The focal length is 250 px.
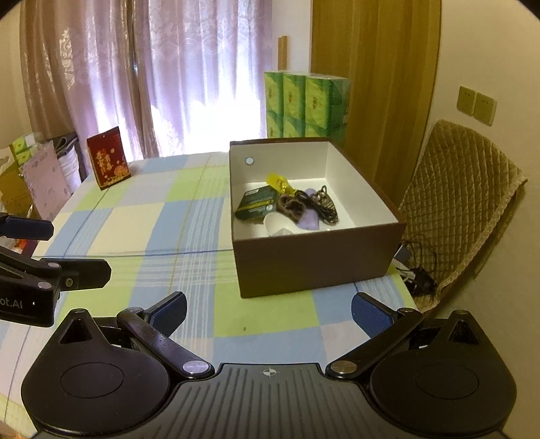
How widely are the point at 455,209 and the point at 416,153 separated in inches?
12.15

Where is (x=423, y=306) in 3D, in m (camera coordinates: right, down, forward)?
(0.496, 0.229, 0.666)

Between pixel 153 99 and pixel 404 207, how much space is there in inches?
53.72

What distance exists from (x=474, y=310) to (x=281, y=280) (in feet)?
2.348

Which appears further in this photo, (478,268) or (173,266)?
(478,268)

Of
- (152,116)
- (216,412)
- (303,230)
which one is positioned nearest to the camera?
(216,412)

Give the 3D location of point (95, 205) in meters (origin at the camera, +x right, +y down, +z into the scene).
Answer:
(-0.437, -0.071, 0.531)

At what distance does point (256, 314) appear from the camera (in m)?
0.327

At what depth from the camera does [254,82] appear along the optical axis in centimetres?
119.8

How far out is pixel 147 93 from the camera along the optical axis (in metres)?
1.136

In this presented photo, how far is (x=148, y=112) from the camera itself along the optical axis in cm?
120.9

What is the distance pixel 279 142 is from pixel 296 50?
0.449m

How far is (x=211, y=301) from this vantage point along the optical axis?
1.121 ft

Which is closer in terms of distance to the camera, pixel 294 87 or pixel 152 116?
pixel 294 87

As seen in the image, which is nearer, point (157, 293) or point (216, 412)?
point (216, 412)

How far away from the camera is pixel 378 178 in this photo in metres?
0.865

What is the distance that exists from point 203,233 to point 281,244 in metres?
0.214

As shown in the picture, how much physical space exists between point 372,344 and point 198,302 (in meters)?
0.309

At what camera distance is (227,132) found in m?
1.379

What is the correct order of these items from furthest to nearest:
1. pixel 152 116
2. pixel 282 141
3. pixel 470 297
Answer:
1. pixel 152 116
2. pixel 470 297
3. pixel 282 141

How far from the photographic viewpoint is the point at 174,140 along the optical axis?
1.363m

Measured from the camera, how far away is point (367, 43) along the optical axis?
1.812 ft

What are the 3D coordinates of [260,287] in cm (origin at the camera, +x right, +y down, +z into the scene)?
(-0.9, 7.3, 33.4)
